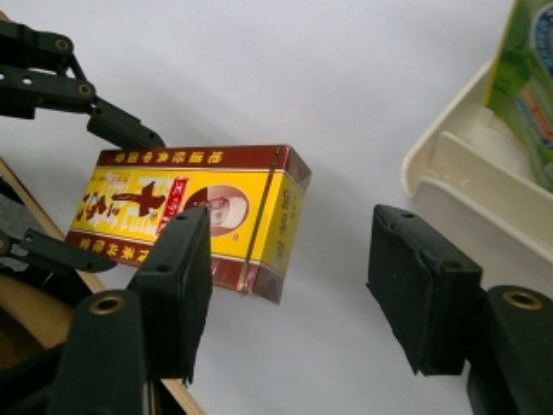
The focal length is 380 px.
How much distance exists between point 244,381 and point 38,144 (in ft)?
0.881

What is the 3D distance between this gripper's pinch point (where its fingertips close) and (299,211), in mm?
50

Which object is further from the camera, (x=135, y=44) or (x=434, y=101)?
(x=135, y=44)

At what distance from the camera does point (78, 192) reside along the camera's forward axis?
0.963 feet

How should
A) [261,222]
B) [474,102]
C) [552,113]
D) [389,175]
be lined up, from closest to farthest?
[261,222], [552,113], [474,102], [389,175]

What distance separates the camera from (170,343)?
70 millimetres

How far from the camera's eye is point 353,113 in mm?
262

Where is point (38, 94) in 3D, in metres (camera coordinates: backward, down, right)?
(-0.164, -0.051, -0.107)

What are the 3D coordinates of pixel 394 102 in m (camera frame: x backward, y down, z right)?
(-0.258, -0.071, 0.080)

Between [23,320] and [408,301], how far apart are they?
336mm

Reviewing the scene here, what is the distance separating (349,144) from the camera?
0.255 metres

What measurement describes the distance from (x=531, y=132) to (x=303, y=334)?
15.8 cm

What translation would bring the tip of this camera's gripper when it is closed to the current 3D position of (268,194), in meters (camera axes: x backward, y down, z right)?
(-0.033, -0.012, -0.007)

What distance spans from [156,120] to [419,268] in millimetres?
271

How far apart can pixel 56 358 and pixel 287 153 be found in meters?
0.108

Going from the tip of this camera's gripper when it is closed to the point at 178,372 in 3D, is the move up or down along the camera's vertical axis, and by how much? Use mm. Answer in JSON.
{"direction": "down", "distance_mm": 25}

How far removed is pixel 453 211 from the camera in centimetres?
20.4

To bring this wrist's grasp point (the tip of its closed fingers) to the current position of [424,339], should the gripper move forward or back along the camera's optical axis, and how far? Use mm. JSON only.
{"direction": "back", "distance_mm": 38}

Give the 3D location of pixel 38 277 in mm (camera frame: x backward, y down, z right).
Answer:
(-354, 68, -232)

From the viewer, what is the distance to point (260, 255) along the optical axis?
139mm

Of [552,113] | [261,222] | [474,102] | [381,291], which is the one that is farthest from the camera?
[474,102]

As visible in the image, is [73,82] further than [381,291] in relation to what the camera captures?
Yes

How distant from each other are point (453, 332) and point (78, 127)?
1.092ft

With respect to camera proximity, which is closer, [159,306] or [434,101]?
[159,306]

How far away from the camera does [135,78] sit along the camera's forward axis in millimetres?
323

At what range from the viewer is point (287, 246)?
156mm

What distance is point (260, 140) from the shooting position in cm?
27.2
